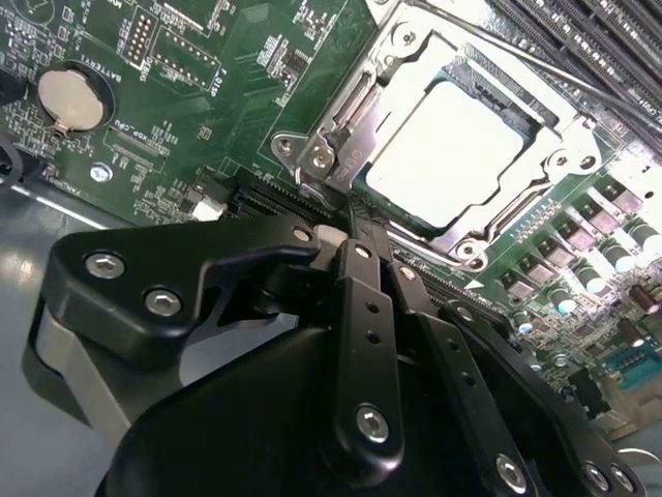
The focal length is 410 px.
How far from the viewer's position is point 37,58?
0.130 meters

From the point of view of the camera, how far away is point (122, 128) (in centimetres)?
14.3

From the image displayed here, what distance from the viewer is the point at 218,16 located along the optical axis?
12.2 cm

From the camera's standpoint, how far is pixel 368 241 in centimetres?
13.0

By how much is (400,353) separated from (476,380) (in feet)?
0.065

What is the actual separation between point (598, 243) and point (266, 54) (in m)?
0.150

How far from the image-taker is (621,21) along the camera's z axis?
0.120 metres

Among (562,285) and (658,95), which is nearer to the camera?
(658,95)

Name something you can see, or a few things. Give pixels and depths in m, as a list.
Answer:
- round coin battery (72, 98): 0.131 m
- silver cpu cover (414, 62): 0.123 m

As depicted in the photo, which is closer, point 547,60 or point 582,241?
point 547,60

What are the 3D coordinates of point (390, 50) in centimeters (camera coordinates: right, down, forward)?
(1.8, -5.9, 12.2)

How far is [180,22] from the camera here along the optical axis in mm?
123

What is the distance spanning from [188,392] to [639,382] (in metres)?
0.230

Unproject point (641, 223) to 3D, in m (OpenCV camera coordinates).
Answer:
(0.125, -0.009, 0.162)

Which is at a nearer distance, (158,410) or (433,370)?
(158,410)

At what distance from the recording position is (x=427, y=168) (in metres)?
0.141

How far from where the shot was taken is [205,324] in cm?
9.2

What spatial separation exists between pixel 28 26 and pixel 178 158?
57 mm
